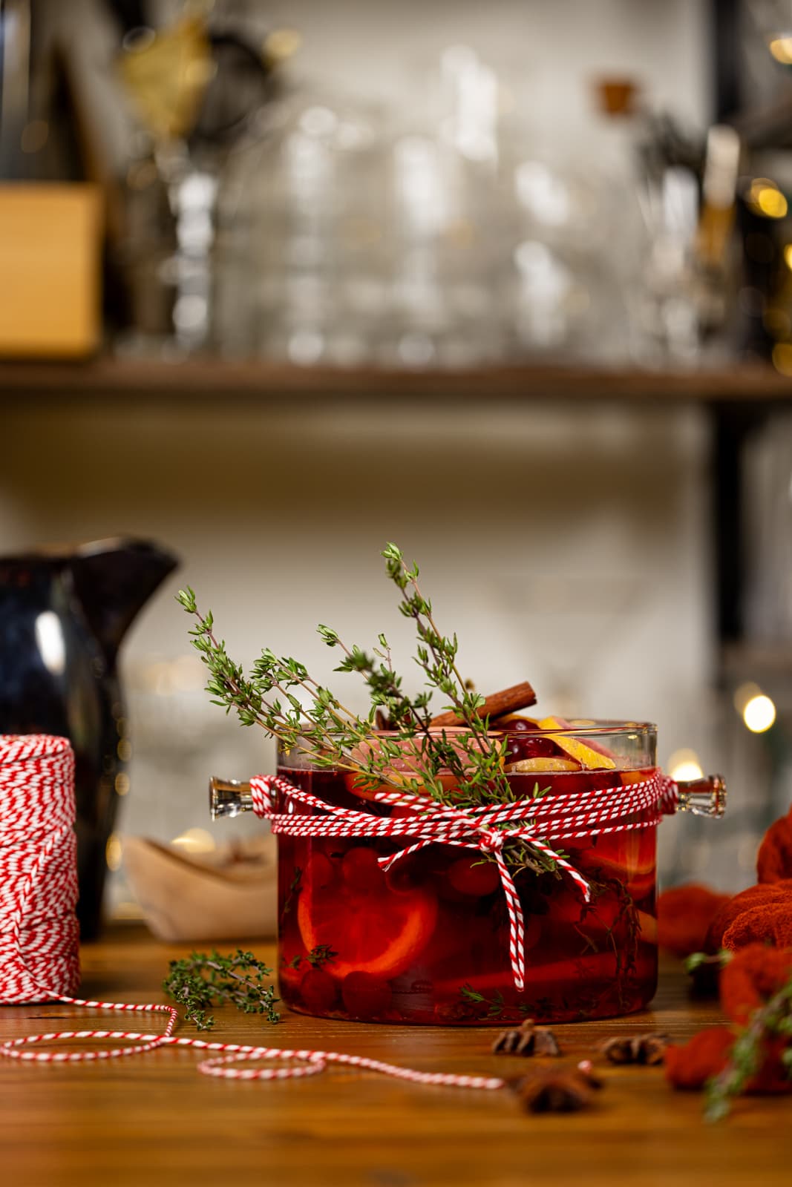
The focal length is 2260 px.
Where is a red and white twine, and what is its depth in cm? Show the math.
Position in the image: (479, 828)
Edges: (254, 810), (671, 810)
Size in the image = 671 - 254 = 417 px
True size ≈ 17.3 cm
Depth = focal length × true size / size in the image = 2260 × 17.3 / 417 = 93.8 cm
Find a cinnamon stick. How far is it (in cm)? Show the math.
Position in the image: (495, 704)
Edges: (430, 724), (534, 692)
Size in the image = √((534 - 430)² + (724 - 692)²) = 109 px
True size ≈ 4.8 cm
Depth = focal length × true size / size in the image = 2260 × 4.8 / 109 = 99.5 cm
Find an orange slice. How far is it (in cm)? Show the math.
Position in the image: (367, 927)
Edges: (297, 920), (431, 933)
Size in the image = √((431 - 297)² + (933 - 920)²) = 135 px
True size ≈ 5.6 cm
Depth = focal length × true size / size in the image = 2260 × 5.6 / 135 = 93.7 cm
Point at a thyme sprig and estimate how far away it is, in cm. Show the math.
Position in the image: (356, 736)
Edges: (192, 633), (548, 864)
Size in the image = √((548 - 192)² + (864 - 633)²) = 424 px
True size ≈ 17.7 cm
Depth = focal length × true size / size in the image = 2260 × 17.7 / 424 = 94.3 cm
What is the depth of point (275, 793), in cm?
100.6
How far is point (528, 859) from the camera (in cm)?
92.6
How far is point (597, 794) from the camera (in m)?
0.946
